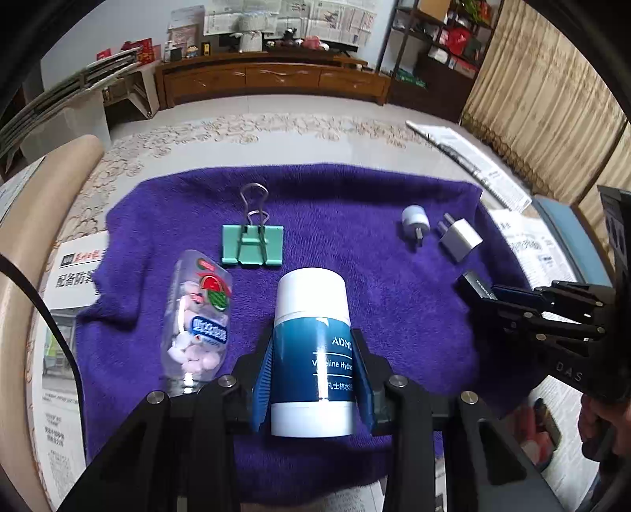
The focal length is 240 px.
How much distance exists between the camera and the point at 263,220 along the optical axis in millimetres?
180

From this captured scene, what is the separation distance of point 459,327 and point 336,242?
0.115 metres

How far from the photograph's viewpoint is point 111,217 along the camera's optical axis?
136 millimetres

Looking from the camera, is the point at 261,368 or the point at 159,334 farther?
the point at 159,334

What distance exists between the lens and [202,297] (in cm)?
11.1

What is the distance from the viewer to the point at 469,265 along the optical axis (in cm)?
19.1

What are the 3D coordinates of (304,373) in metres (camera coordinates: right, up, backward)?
(-0.003, -0.036, -0.082)

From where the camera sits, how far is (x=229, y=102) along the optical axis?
129.2 centimetres

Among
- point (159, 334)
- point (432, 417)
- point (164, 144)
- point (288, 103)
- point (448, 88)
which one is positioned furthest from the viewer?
point (448, 88)

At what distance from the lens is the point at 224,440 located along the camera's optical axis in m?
0.048

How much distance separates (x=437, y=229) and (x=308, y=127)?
22.5 centimetres

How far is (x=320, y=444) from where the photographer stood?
106mm

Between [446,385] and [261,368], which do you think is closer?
[261,368]

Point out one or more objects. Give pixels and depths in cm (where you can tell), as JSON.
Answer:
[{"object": "purple towel", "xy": [355, 244], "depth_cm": 18.1}, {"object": "wooden cabinet", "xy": [272, 79], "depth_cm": 130.9}, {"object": "clear candy bottle", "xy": [197, 315]}, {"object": "green binder clip", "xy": [252, 244], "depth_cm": 15.4}, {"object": "black cylinder", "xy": [473, 282], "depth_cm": 16.5}]

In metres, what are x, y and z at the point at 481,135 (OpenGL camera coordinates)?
(1.761, 1.441, -1.738)

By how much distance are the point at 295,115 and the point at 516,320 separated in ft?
1.252

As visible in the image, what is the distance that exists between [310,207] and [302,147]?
0.384ft

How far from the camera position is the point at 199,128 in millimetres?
272
